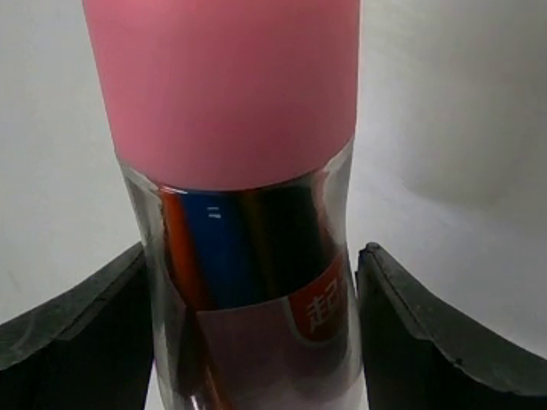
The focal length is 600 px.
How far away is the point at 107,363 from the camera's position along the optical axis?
0.105 meters

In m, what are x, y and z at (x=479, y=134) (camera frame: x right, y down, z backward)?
(0.064, -0.022, -0.185)

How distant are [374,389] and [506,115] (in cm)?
9.8

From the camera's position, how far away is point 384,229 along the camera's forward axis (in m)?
0.217

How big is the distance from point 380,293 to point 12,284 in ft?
1.019

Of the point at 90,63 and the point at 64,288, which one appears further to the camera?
the point at 64,288

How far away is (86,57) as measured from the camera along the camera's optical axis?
259mm

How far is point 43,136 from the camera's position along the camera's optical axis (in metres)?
0.296

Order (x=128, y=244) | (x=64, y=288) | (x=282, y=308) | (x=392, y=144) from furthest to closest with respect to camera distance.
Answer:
(x=64, y=288), (x=128, y=244), (x=392, y=144), (x=282, y=308)

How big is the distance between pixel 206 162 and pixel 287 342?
42 millimetres

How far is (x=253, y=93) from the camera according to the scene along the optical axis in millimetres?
96

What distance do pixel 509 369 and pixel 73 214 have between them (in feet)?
0.883

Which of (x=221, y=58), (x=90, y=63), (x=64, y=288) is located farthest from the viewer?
(x=64, y=288)

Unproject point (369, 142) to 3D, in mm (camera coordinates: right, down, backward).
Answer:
(33, -22, -206)

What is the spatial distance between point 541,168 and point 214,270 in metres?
0.117

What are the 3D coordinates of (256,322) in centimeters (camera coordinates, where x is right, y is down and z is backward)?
(-0.3, 2.3, -11.7)

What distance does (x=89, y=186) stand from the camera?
0.961ft

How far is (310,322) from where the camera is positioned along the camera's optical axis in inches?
4.78

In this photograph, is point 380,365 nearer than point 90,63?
Yes

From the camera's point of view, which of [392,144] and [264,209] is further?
[392,144]

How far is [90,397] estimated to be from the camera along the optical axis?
0.097 metres

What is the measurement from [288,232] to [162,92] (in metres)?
0.034

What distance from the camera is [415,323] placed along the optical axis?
93mm
